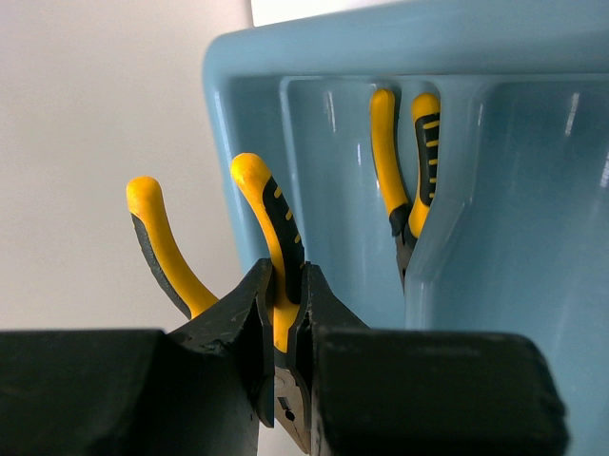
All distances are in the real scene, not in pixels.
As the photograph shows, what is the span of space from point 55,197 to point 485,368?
0.290 meters

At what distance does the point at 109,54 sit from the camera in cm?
24.6

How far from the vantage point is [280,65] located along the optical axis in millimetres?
157

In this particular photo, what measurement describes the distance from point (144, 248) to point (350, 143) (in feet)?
0.471

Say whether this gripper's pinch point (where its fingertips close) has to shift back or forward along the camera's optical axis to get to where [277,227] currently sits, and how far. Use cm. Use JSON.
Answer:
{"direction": "back", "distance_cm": 2.2}

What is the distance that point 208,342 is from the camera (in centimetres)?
7.0

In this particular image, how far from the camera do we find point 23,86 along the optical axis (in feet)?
0.728

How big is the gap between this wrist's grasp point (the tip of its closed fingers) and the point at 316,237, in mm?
116

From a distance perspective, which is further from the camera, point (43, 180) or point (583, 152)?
point (43, 180)

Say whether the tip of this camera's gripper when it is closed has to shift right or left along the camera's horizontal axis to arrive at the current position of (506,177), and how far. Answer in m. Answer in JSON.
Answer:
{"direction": "right", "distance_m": 0.089}

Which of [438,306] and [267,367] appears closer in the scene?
[267,367]

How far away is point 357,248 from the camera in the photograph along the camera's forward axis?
0.269 metres

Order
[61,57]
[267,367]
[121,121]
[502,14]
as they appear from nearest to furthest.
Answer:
[502,14] < [267,367] < [61,57] < [121,121]

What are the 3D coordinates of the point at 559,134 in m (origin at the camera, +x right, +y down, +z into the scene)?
(0.100, -0.038, 0.146)

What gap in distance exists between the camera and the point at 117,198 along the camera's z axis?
28.0 cm

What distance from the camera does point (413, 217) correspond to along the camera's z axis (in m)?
0.217

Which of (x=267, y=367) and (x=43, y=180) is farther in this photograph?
(x=43, y=180)

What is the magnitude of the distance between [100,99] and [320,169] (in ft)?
0.515

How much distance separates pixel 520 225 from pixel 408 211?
0.246 ft

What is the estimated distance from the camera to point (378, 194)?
0.793 feet

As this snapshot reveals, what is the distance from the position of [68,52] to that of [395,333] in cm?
27.9

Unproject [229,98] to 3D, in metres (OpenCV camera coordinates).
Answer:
(-0.040, -0.072, 0.202)

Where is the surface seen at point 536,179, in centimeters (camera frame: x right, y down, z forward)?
(9.6, -2.2, 15.4)

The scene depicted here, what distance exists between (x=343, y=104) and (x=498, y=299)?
0.136m

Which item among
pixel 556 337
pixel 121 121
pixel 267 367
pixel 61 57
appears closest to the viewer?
pixel 267 367

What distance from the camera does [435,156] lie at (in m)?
0.180

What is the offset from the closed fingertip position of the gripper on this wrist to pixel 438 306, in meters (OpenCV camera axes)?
(0.064, 0.016, 0.013)
